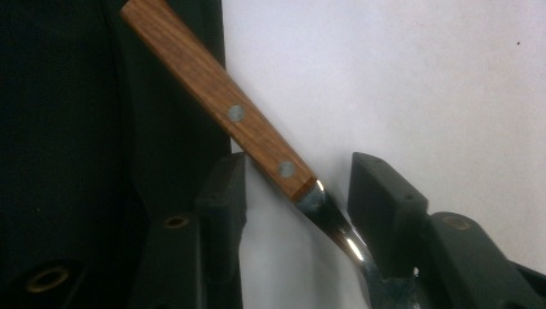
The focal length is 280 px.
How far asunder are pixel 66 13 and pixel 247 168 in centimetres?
10.2

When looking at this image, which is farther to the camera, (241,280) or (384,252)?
(241,280)

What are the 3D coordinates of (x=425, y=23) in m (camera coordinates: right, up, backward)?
(0.061, 0.052, -0.111)

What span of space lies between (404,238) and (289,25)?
0.09 meters

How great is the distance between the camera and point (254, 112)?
0.09 metres

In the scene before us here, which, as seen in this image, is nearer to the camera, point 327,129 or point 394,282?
point 394,282

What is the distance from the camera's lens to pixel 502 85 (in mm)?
111

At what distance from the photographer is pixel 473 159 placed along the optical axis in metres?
0.11

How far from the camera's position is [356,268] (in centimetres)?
10.3

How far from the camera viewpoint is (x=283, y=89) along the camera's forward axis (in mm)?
111

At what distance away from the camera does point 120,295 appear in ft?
0.17

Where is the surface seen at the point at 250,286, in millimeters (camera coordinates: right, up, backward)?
(-9, -52, -110)

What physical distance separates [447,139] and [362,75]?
0.139 feet

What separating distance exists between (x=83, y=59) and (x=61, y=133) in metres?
0.03

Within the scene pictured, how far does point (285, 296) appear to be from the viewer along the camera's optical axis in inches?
4.31

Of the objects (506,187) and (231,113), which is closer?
(231,113)

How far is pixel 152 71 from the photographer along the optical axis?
0.365 feet

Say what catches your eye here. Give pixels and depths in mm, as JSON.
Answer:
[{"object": "wooden handle", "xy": [213, 97], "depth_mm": 84}]
